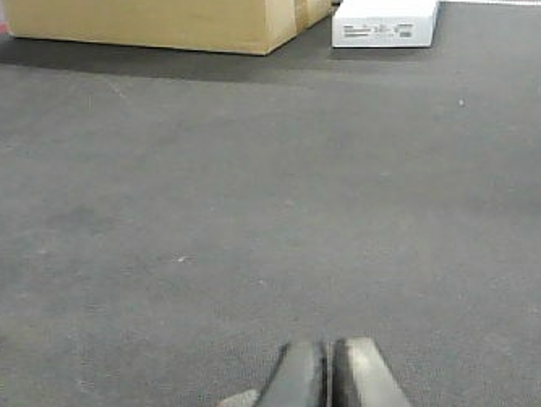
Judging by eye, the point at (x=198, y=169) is 79.2 cm from the camera.
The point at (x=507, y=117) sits 85.0 cm from the camera.
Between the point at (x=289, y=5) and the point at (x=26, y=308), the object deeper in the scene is the point at (x=289, y=5).
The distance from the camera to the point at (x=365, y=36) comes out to 111.3 cm.
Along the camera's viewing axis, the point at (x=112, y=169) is 81.0 cm out.
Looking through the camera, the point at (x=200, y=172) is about 78.4 cm away.
